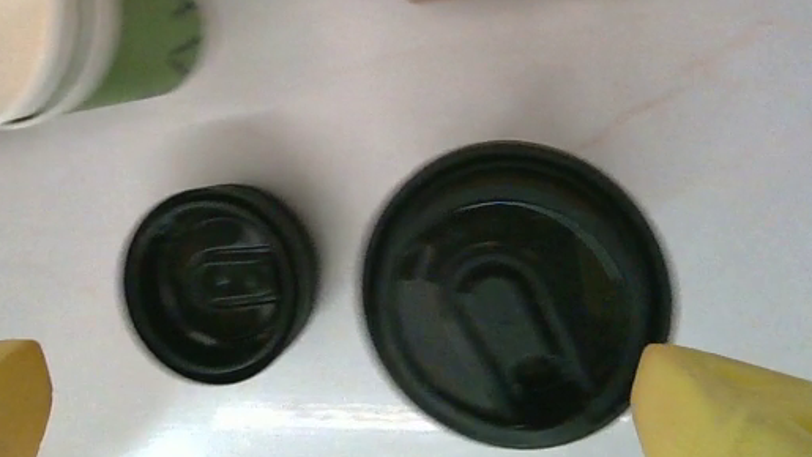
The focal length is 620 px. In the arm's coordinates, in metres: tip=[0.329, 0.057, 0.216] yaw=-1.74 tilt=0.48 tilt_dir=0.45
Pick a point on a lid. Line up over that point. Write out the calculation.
Lid: pixel (513, 293)
Where the gripper would land: (426, 251)
Gap right in the picture ≈ 0.024 m
Gap up in the picture ≈ -0.010 m
Picture right, in the arm's axes = (cos(yaw), sin(yaw)) = (cos(-1.74), sin(-1.74)) = (-0.168, -0.986)
Picture up, in the arm's axes = (-sin(yaw), cos(yaw)) = (0.986, -0.168)
Move = gap right × picture right + gap up × picture up = 0.024 × (-0.168, -0.986) + (-0.010) × (0.986, -0.168) = (-0.014, -0.022) m
Goal = tip + move = (0.329, 0.057) + (-0.014, -0.022) = (0.315, 0.035) m
Length of the move = √((-0.014)² + (-0.022)²) = 0.026 m
Lined up before the move (within 0.02 m)? 0.026 ≥ 0.02, so no
